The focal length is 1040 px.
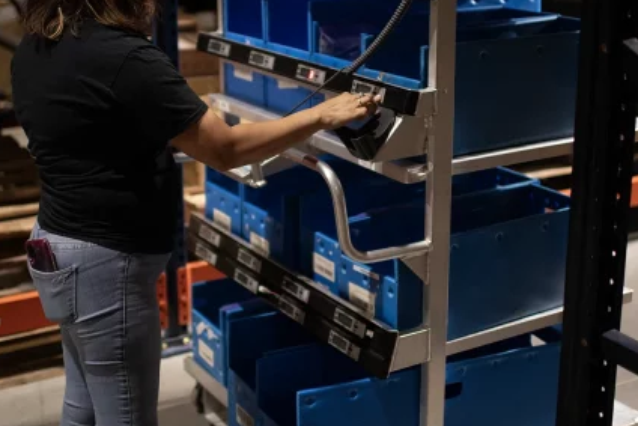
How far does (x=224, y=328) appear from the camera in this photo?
3335mm

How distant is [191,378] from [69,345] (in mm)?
1493

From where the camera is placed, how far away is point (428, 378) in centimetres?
289

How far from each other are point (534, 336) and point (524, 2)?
1.15 m

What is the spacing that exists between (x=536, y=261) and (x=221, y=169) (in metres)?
1.04

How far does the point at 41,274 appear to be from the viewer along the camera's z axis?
8.22ft

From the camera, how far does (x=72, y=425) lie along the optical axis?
2738 mm

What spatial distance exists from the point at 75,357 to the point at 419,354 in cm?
91

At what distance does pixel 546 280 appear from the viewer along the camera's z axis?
10.1 ft

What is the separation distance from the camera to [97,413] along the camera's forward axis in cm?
261

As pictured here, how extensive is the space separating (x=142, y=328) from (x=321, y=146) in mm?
766

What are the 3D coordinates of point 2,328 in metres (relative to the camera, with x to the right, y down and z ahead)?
(-1.20, 0.44, 3.94)

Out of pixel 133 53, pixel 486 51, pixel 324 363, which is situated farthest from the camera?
pixel 324 363

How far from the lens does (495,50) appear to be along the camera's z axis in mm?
2775

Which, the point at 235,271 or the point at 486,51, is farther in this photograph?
the point at 235,271

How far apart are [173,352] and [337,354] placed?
1194mm

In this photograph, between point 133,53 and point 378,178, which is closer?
point 133,53

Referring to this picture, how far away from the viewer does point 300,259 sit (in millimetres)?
3180

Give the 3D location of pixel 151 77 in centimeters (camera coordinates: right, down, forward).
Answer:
(-37, -30, 228)

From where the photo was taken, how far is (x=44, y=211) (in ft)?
8.29

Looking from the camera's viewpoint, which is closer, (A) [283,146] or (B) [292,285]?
(A) [283,146]

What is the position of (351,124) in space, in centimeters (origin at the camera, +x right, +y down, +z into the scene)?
(9, -24, 283)

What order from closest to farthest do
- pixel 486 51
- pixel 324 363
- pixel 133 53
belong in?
pixel 133 53 → pixel 486 51 → pixel 324 363
